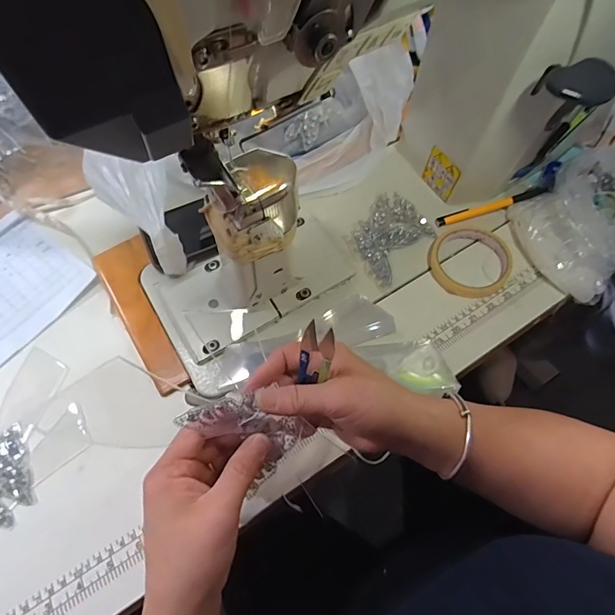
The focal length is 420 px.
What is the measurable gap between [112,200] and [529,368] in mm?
989

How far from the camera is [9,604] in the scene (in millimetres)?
359

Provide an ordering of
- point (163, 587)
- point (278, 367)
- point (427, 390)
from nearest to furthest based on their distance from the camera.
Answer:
point (163, 587)
point (278, 367)
point (427, 390)

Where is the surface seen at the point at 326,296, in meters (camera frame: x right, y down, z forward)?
(0.022, -0.013, 0.477)

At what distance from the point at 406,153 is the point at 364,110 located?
0.080 metres

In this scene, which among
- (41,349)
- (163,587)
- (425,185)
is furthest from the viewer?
(425,185)

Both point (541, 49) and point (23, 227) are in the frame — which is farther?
point (23, 227)

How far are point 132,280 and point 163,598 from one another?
323 millimetres

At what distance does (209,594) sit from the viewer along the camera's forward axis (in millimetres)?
262

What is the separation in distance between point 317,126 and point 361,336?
292 millimetres

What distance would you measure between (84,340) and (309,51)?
40.9 cm

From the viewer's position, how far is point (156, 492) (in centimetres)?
27.2

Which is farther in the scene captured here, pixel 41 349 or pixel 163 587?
pixel 41 349

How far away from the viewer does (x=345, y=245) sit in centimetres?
50.2

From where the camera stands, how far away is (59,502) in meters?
0.395

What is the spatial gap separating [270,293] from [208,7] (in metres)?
0.316

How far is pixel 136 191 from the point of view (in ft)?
1.377

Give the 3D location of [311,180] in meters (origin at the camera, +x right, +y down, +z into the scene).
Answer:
(0.006, -0.163, 0.529)

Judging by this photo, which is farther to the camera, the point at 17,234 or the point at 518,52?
the point at 17,234

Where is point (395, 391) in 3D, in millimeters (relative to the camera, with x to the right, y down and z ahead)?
(62, 58, 295)

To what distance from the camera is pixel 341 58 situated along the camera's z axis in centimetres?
23.3

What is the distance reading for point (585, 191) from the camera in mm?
422

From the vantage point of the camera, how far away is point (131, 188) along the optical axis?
417 mm
